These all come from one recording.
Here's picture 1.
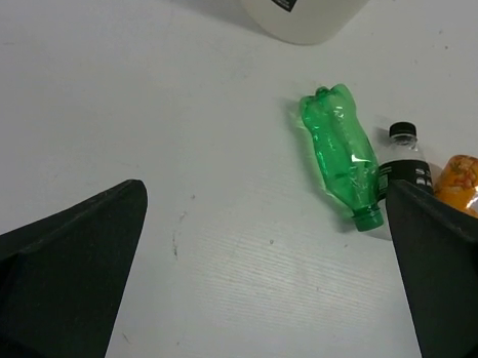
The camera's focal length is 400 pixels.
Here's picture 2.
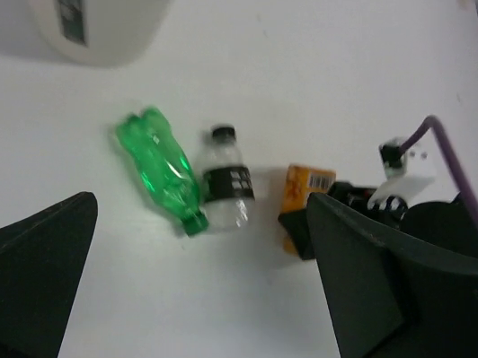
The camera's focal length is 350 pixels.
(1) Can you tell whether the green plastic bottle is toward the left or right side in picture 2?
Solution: left
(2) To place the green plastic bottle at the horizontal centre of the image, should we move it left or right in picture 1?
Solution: left
